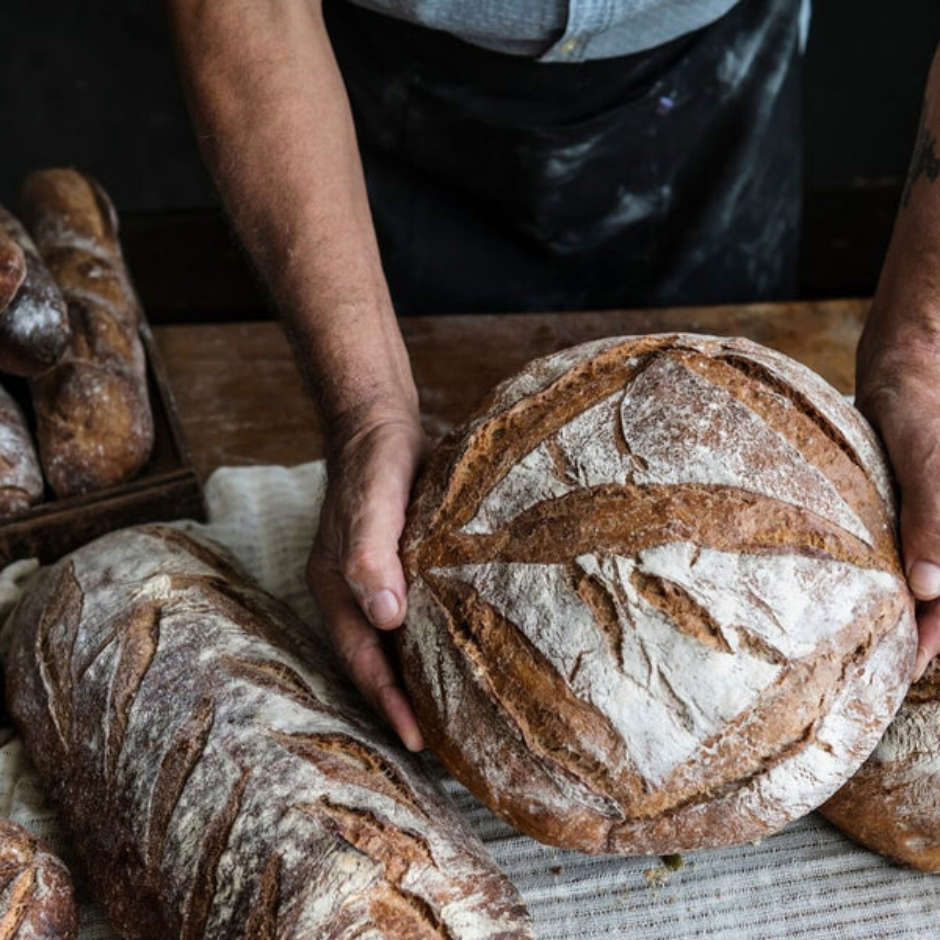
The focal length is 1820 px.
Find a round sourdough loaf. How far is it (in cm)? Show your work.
Position in the image: (654, 594)
Edges: (541, 838), (766, 350)
Span in pixels = sqrt((766 - 541)^2 + (838 - 350)^2) = 537 px
Real span ≈ 28.0 cm
Distance from the camera = focal length * real span / span in pixels = 1820 * 28.0 / 537 = 94.9 cm
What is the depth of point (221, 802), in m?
0.947
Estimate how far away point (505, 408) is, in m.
1.020
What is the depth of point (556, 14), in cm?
121.1
